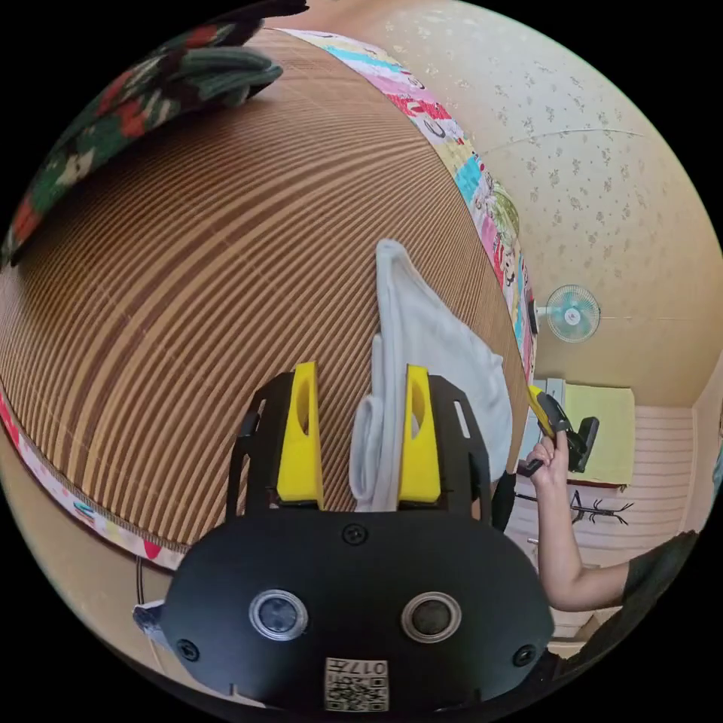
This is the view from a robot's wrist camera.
Distance from camera: which is greater, point [311, 322] or point [529, 327]?
Options: point [529, 327] | point [311, 322]
point [529, 327]
What's the camera depth reading for point [417, 254]?
Options: 0.31 metres | 0.21 metres | 0.46 metres | 0.14 metres
0.31 metres
please estimate depth for point [511, 504]
Options: 0.72 metres | 1.56 metres
0.72 metres
What's the camera's distance to point [374, 323]?
Options: 0.89 metres | 0.47 metres | 0.25 metres
0.25 metres
Between point [374, 323] and point [417, 254], what's the distance?
Options: 0.30 metres | 0.16 metres
0.16 metres
Compare the depth of point [220, 518] and point [523, 514]. Which is farther?
Options: point [523, 514] | point [220, 518]
point [523, 514]
